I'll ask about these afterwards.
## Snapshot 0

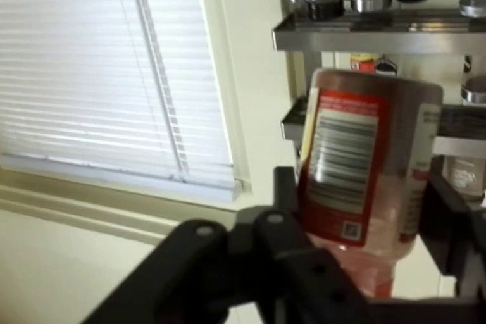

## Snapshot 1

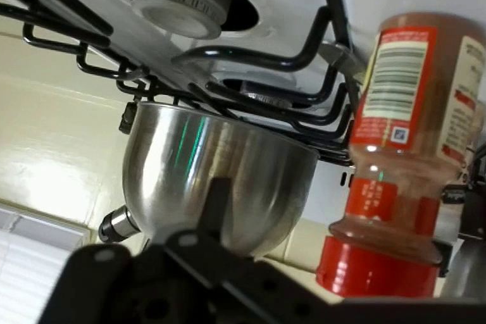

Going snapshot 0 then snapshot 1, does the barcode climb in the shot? Yes
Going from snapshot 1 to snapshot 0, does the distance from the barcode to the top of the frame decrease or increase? Increase
